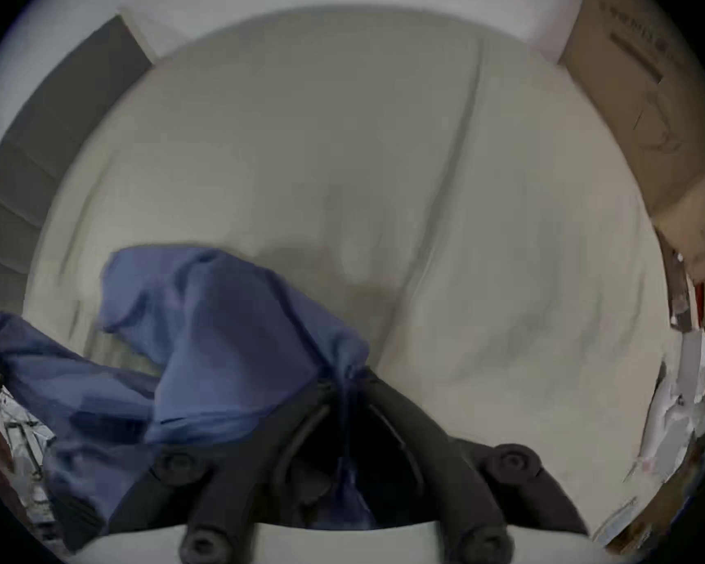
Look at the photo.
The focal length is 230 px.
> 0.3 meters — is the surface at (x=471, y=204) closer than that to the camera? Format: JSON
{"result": true}
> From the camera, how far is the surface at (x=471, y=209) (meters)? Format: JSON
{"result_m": 0.147}
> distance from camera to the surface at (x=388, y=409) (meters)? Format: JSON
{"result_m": 0.073}
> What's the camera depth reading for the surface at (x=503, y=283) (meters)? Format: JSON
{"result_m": 0.134}
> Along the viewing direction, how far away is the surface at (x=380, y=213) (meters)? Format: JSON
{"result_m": 0.148}
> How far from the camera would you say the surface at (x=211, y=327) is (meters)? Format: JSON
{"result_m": 0.120}
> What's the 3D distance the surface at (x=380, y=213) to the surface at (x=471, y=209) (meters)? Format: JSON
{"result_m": 0.067}
